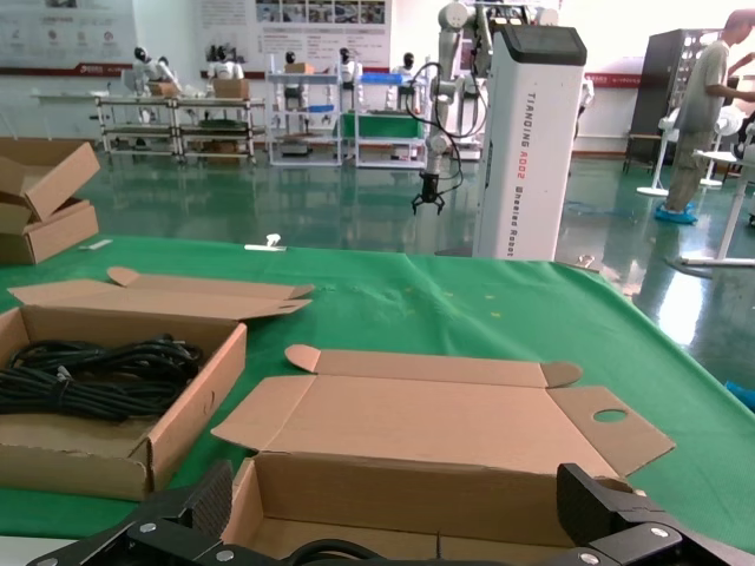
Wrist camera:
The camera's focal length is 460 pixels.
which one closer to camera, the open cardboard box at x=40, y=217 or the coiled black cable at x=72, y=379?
the coiled black cable
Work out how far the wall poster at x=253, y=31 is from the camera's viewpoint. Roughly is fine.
202 inches
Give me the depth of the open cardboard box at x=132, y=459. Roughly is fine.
12 inches
